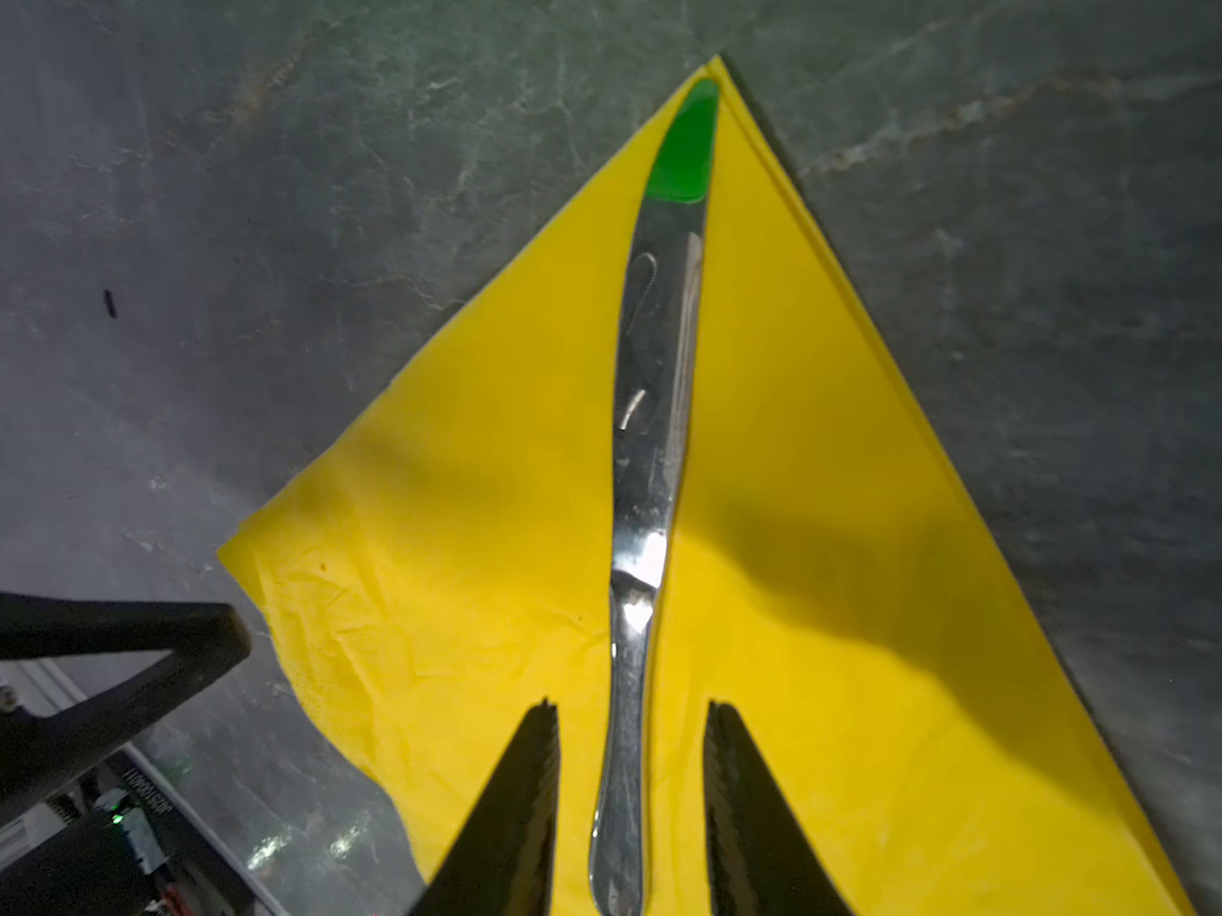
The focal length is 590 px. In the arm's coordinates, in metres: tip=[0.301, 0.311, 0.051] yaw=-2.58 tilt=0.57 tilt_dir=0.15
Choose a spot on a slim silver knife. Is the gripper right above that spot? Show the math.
Slim silver knife: pixel (663, 266)
Going straight down, the gripper lands at: (706, 625)
Gap right in the image ~ -0.011 m
Gap up in the image ~ 0.069 m
Image right, in the arm's axes = (cos(yaw), sin(yaw)) = (cos(-2.58), sin(-2.58)) = (-0.846, -0.533)
Image up, in the arm's axes = (-sin(yaw), cos(yaw)) = (0.533, -0.846)
Move = gap right * image right + gap up * image up = -0.011 * (-0.846, -0.533) + 0.069 * (0.533, -0.846) = (0.046, -0.053) m
Target = tip + move = (0.301, 0.311) + (0.046, -0.053) = (0.347, 0.258) m
Distance to move = sqrt(0.046**2 + (-0.053)**2) = 0.070 m
Lined up (within 0.02 m)? 0.070 >= 0.02, so no
